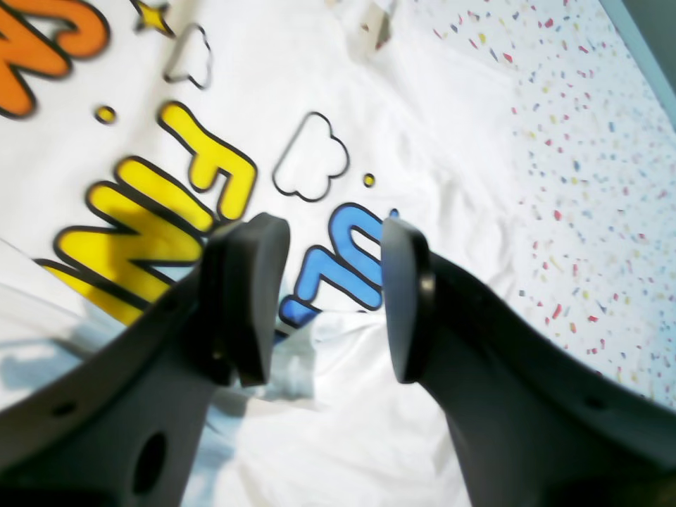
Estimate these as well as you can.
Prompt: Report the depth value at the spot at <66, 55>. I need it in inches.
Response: ~7.7 in

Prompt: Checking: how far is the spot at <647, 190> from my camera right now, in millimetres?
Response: ~549 mm

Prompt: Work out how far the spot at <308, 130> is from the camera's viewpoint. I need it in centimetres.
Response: ~27.2 cm

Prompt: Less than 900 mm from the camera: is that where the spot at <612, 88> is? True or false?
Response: True

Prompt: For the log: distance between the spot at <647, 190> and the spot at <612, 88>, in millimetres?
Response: ~149 mm

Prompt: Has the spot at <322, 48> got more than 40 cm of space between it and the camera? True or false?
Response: False

